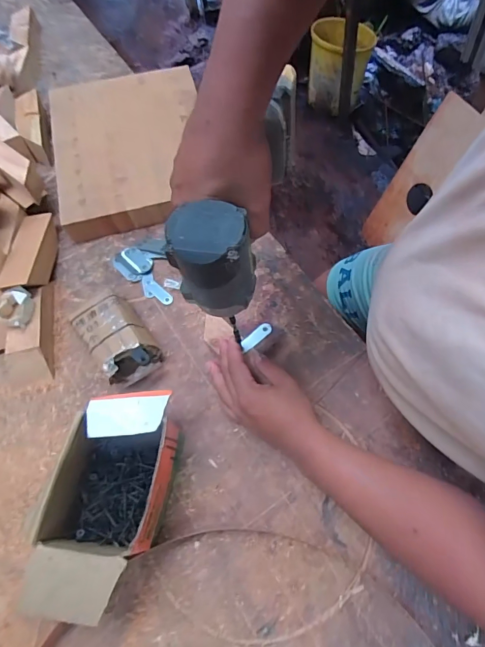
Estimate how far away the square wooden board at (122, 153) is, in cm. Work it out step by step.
Edge pixels: (121, 76), (121, 233)
Actual size ≈ 27.3 cm
Size in the image = 233 − 76 = 157 px
Focal length ≈ 380 px
Distance from the camera = focal length × actual size ÷ size in the image = 380 × 27.3 ÷ 157 = 66.1 cm
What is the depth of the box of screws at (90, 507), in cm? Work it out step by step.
Edge pixels: (142, 391), (69, 624)
Actual size ≈ 26.1 cm
Size in the image = √((142 − 69)² + (624 − 391)²) = 244 px
Distance from the camera = focal length × actual size ÷ size in the image = 380 × 26.1 ÷ 244 = 40.6 cm
